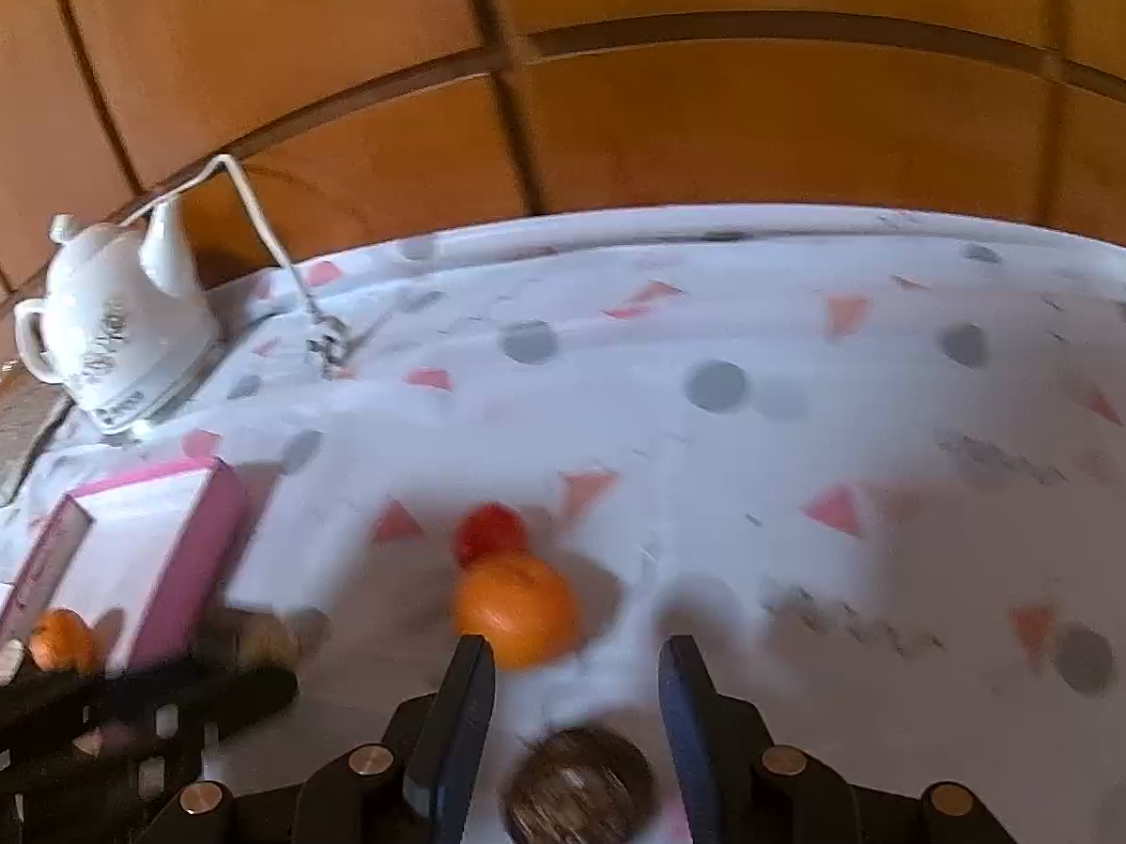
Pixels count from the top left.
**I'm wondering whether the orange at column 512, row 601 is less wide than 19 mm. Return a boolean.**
False

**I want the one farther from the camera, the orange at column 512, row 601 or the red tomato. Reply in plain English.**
I'd go with the red tomato.

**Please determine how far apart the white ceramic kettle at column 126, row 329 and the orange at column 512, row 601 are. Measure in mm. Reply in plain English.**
I'd say 386 mm.

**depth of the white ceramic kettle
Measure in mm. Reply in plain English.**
Somewhere near 323 mm.

